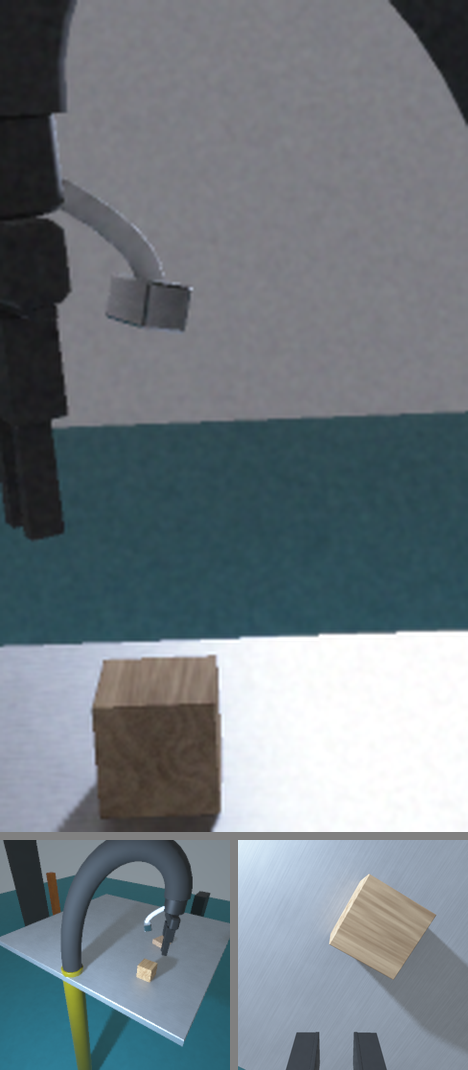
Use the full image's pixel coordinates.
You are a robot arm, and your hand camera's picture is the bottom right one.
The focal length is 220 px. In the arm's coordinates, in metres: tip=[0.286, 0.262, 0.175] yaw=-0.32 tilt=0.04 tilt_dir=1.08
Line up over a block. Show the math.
Block: pixel (380, 926)
Spot straight below the gripper: (335, 964)
Offset right in the image ~ 0.033 m
Offset up in the image ~ 0.047 m
Image right, in the arm's axes = (cos(yaw), sin(yaw)) = (cos(-0.32), sin(-0.32)) = (0.949, -0.315)
Image up, in the arm's axes = (-sin(yaw), cos(yaw)) = (0.315, 0.949)
Move = offset right * image right + offset up * image up = 0.033 * (0.949, -0.315) + 0.047 * (0.315, 0.949) = (0.046, 0.034) m
Goal = tip + move = (0.286, 0.262) + (0.046, 0.034) = (0.332, 0.296) m
Distance to move = sqrt(0.046**2 + 0.034**2) = 0.057 m
Lined up already (within 0.02 m)? 0.057 >= 0.02, so no
